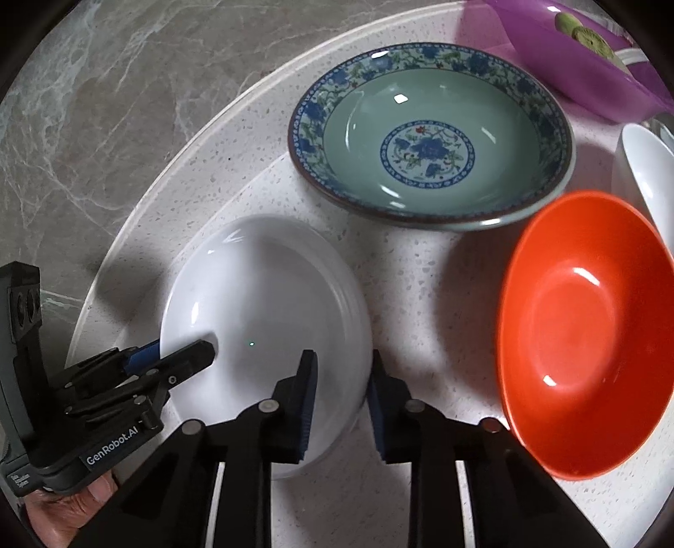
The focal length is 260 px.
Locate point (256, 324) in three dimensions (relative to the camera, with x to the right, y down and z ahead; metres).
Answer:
(-0.049, 0.031, 0.150)

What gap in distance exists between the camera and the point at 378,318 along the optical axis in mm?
133

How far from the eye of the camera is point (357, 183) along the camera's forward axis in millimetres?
126

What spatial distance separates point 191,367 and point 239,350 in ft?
0.115

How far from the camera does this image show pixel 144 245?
167 millimetres

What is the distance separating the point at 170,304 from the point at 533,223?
20.6cm

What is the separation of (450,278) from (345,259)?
2.43 inches

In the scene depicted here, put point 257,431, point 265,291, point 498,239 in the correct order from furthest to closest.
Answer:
1. point 265,291
2. point 498,239
3. point 257,431

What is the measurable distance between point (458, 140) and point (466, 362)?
129 millimetres

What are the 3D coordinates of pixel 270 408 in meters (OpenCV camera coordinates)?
(-0.022, 0.045, 0.073)

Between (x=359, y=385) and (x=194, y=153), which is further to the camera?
(x=194, y=153)

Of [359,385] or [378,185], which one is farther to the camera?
[378,185]

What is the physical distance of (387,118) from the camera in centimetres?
13.7

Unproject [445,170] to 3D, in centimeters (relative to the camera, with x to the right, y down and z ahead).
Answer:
(6.3, -5.8, 12.1)

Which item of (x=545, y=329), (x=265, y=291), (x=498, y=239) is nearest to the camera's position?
(x=545, y=329)

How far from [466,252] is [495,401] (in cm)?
8.5

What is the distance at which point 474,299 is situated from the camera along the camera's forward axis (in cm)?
11.9

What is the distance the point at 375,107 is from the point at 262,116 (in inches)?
3.09

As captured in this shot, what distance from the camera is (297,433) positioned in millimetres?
64

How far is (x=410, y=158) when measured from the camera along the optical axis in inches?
5.10

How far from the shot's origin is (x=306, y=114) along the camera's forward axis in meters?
0.120

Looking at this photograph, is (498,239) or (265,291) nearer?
(498,239)

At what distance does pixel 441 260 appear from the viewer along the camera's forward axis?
12.9 cm
